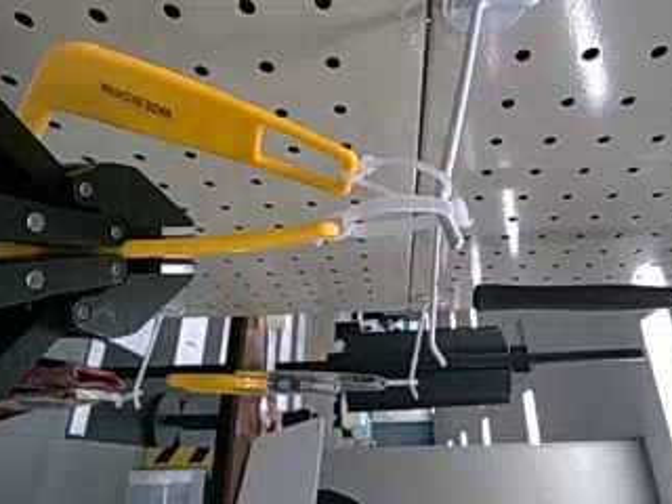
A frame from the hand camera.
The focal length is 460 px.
nearer item, the point at 547,383 vs the point at 383,129 ... point at 383,129
the point at 345,24 z-depth (inches) ... 7.1
nearest to cam (the point at 618,448|the point at 547,425) ... point at 618,448
less depth (the point at 267,479 vs the point at 395,91) ... point at 395,91
true distance the point at 267,479 to the point at 383,129 (inches) ... 39.9
